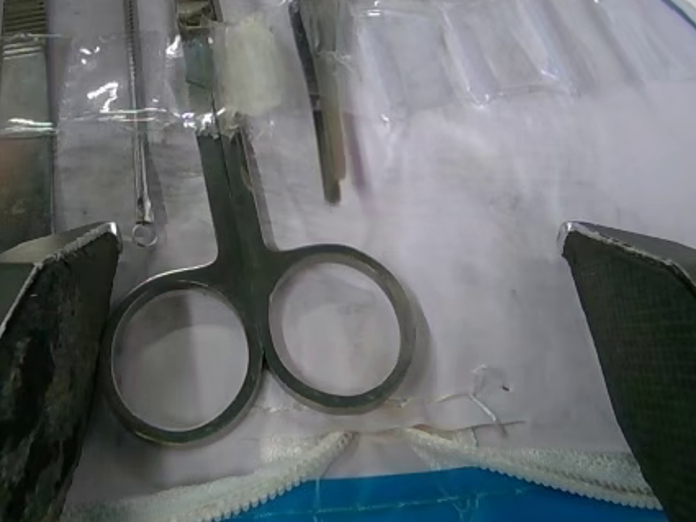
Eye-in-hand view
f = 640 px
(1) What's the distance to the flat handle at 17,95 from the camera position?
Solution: 10.8 cm
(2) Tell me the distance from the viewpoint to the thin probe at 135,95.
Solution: 11.4 cm
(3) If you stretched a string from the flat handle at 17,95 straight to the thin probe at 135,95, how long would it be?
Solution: 2.1 cm
